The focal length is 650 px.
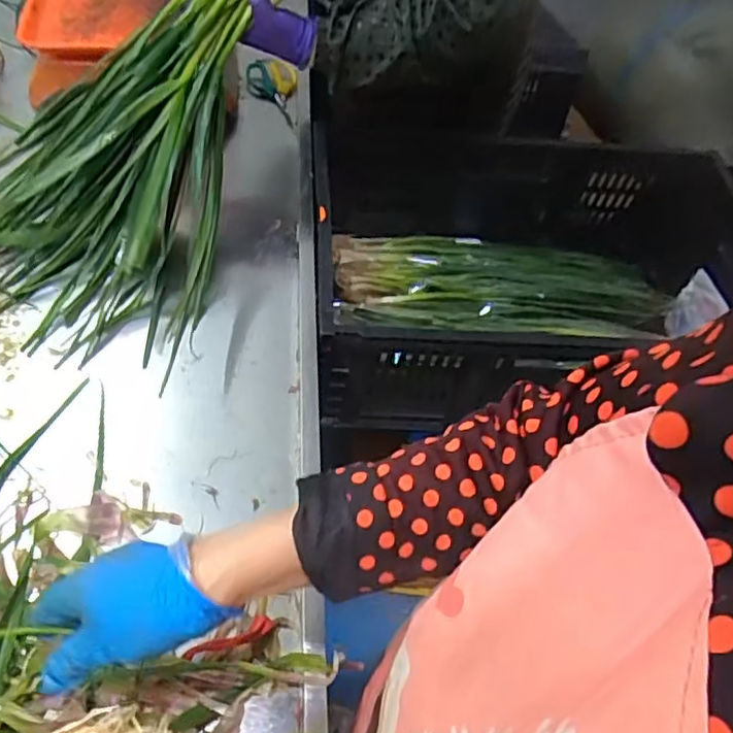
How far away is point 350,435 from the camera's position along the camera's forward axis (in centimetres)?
85.6

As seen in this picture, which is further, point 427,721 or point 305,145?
point 305,145

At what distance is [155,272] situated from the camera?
749 mm

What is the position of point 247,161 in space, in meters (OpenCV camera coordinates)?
(-0.203, -0.340, 1.109)

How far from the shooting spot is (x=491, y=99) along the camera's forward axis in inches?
45.15

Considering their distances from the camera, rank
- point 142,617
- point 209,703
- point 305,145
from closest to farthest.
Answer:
point 142,617 < point 209,703 < point 305,145

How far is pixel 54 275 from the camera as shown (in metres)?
0.74

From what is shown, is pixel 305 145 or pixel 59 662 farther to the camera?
pixel 305 145

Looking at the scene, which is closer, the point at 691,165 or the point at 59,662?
the point at 59,662

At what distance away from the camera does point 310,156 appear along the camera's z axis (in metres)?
0.88

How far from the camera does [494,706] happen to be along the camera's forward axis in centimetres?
24.3

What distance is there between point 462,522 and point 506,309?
0.63 metres

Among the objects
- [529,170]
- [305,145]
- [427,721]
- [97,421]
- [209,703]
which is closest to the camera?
[427,721]

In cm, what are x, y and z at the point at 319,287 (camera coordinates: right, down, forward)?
(-5.5, -8.5, 72.8)

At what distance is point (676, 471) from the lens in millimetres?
183

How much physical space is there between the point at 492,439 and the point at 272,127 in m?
0.81

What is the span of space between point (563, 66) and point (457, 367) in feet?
3.25

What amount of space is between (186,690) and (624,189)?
96.7cm

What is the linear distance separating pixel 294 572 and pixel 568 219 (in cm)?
90.1

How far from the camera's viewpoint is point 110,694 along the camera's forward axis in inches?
17.43

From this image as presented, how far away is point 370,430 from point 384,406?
4.1 cm

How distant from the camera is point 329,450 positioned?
0.86 meters

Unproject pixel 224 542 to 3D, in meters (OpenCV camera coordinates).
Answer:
(-0.087, 0.107, 0.379)
